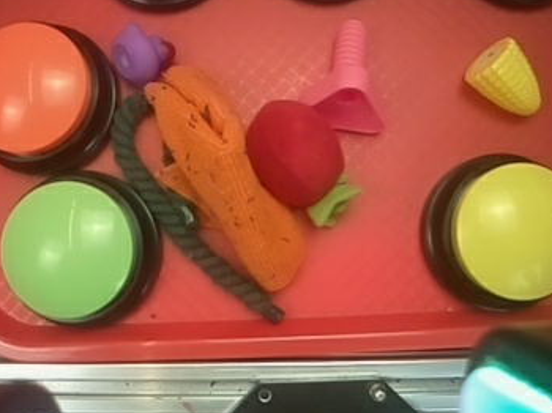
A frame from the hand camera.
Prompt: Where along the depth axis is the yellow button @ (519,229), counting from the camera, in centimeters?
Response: Depth: 26.0 cm.

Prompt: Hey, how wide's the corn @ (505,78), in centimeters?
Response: The corn @ (505,78): about 2.7 cm.

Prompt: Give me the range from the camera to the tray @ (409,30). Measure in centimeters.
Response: The depth is 30.3 cm.

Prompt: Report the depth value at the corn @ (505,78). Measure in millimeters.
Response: Roughly 274 mm from the viewpoint.

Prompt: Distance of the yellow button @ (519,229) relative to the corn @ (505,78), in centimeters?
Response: approx 8.2 cm

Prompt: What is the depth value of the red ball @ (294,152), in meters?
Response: 0.263 m from the camera.

